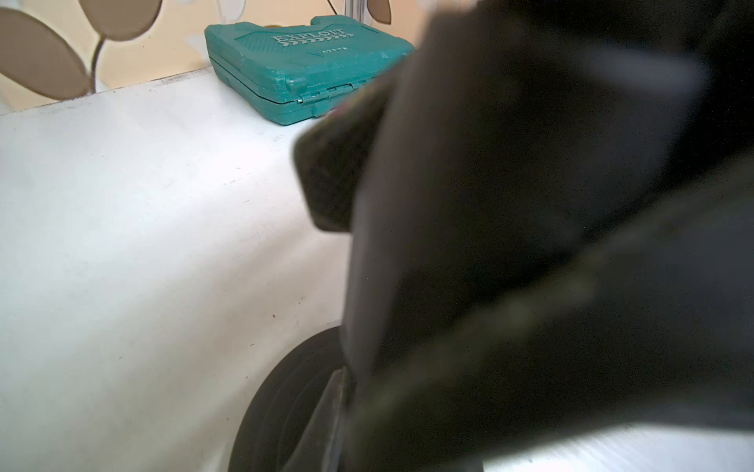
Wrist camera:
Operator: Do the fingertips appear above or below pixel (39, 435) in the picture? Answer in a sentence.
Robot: The fingertips appear above pixel (39, 435) in the picture.
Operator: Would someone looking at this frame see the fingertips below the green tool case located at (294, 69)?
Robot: Yes.
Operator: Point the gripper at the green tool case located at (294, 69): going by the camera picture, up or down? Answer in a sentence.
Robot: For the jaws to point directly at the green tool case located at (294, 69), the camera frame direction is up.
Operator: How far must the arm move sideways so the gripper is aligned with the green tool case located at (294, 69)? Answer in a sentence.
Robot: The off-center distance of the green tool case located at (294, 69) from the gripper centerline is 88 mm to the left.
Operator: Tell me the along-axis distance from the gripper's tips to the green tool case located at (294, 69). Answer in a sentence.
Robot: The fingertips would draw even with the green tool case located at (294, 69) after a forward move of 268 mm.
